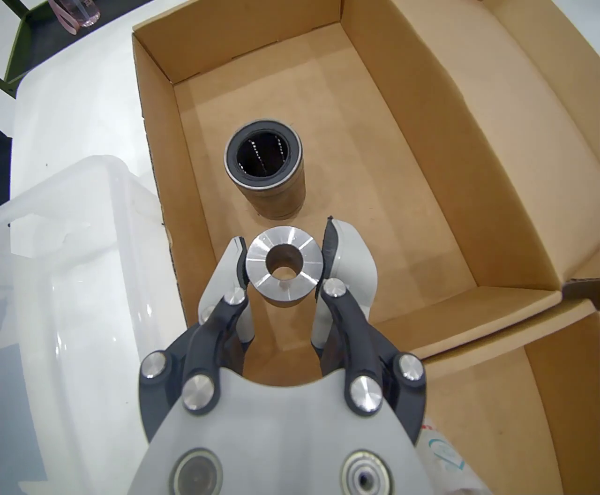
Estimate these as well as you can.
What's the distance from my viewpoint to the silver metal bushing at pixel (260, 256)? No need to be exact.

approximately 4 inches

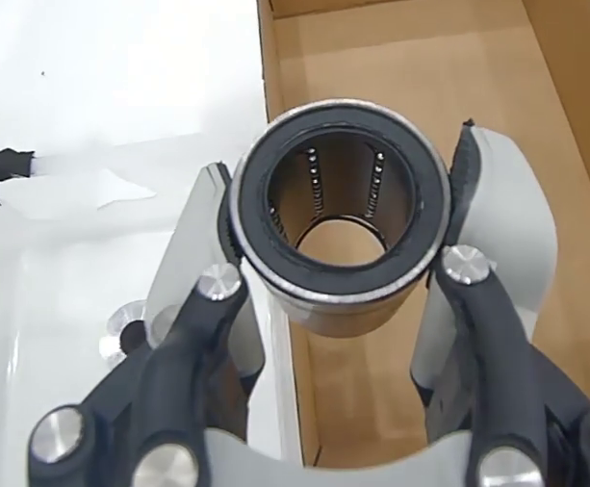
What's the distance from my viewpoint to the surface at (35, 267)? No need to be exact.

approximately 13 inches

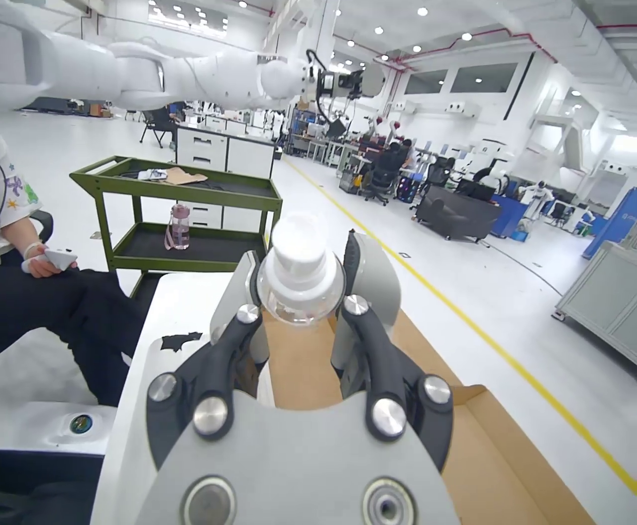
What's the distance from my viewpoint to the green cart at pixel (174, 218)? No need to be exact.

approximately 43 inches

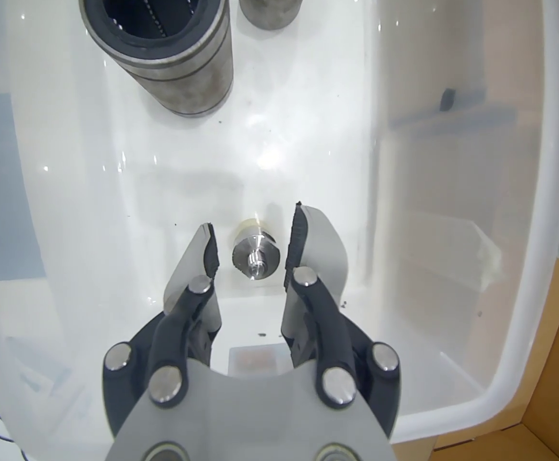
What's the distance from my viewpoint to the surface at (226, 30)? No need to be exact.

approximately 3 inches

